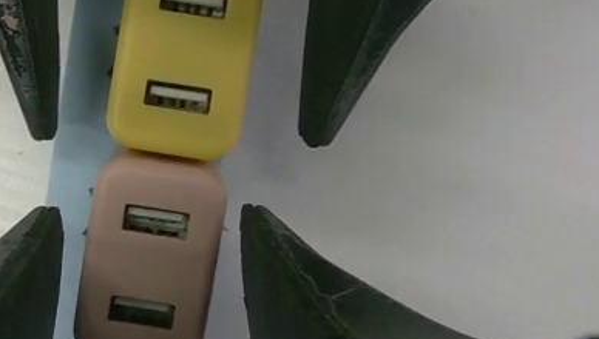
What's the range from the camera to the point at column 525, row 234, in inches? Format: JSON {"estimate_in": 9.1}
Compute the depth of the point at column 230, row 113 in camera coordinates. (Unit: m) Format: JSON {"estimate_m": 0.128}
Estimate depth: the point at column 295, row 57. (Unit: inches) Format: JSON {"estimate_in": 8.0}
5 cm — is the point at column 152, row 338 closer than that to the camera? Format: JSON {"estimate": false}
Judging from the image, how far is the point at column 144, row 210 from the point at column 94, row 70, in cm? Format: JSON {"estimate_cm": 5.2}
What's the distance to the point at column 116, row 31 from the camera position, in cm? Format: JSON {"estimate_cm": 15.8}
